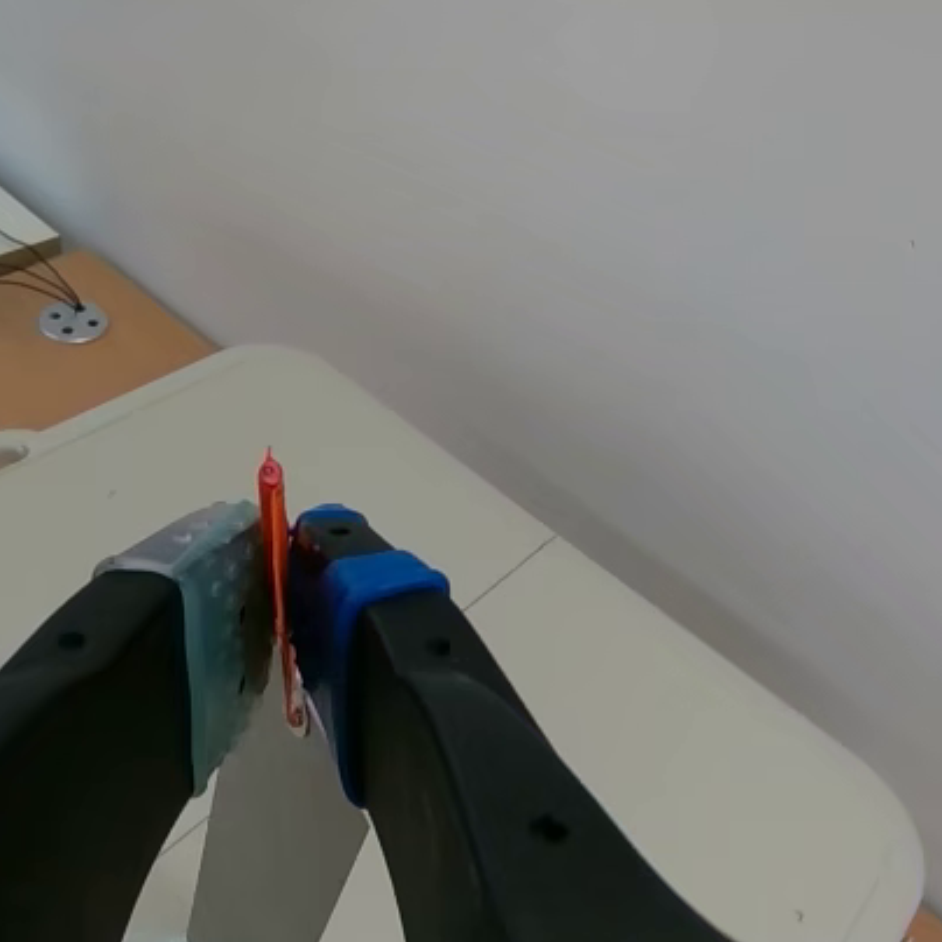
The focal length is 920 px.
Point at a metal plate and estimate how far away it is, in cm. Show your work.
Pixel: (68, 325)
Edges: (40, 320), (107, 326)
Size in the image = sqrt((107 - 40)^2 + (326 - 320)^2) = 67 px
Physical size ≈ 7.3 cm
Depth = focal length * physical size / size in the image = 920 * 7.3 / 67 = 100.2 cm
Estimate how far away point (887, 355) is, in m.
0.538
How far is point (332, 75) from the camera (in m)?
0.727
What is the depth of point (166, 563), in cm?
10.7
